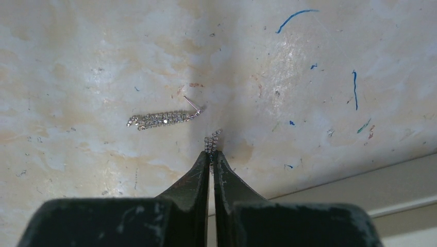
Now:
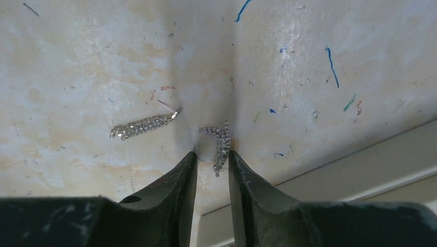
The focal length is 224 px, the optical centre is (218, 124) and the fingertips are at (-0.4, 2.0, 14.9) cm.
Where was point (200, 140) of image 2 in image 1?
[215, 141]
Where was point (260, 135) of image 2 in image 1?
[275, 144]
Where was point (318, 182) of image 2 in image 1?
[322, 197]
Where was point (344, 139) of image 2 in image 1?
[352, 159]
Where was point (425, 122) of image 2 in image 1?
[427, 154]
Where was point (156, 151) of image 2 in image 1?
[169, 146]
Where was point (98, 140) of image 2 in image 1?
[112, 127]
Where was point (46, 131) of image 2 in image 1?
[60, 110]
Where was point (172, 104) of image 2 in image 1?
[197, 101]
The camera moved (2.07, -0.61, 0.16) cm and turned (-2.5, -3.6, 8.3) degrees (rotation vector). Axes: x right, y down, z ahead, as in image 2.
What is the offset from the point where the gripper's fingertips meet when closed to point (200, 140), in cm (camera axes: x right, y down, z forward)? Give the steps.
In image 1: (215, 141)
Lens distortion: small
Corrected for the turn = (215, 141) rotated by (2.5, 3.6, -8.3) degrees = (231, 130)
Parallax in x = 231 - 200 = 31 px
Pixels from centre = 231 - 218 = 13 px
Depth = (focal length · move right - pixels from centre · move ahead) / parallax = (224 · 2.07 - 13 · 0.16) / 31 = (463.68 - 2.08) / 31 = 461.6 / 31 = 14.9 cm
Right of the camera = (x - centre x) · depth / focal length = (200 - 218) · 14.9 / 224 = -1.2 cm
Down from the camera = (y - centre y) · depth / focal length = (140 - 124) · 14.9 / 224 = 1.1 cm
From the fingertips = (right, down, depth) - fingertips = (-1.2, 1.1, 14.9) - (-0.4, 2.0, 14.9) = (-0.8, -0.9, 0.0) cm
Between the fingers? maybe
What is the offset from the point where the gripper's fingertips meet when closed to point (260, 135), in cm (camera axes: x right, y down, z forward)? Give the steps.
In image 1: (275, 144)
Lens distortion: small
Corrected for the turn = (275, 144) rotated by (2.5, 3.6, -8.3) degrees = (292, 125)
Parallax in x = 292 - 260 = 32 px
Pixels from centre = 292 - 218 = 74 px
Depth = (focal length · move right - pixels from centre · move ahead) / parallax = (224 · 2.07 - 74 · 0.16) / 32 = (463.68 - 11.84) / 32 = 451.84 / 32 = 14.1 cm
Right of the camera = (x - centre x) · depth / focal length = (260 - 218) · 14.1 / 224 = 2.6 cm
Down from the camera = (y - centre y) · depth / focal length = (135 - 124) · 14.1 / 224 = 0.7 cm
From the fingertips = (right, down, depth) - fingertips = (2.6, 0.7, 14.1) - (-0.4, 2.0, 14.9) = (3.0, -1.3, -0.8) cm
Between the fingers? maybe
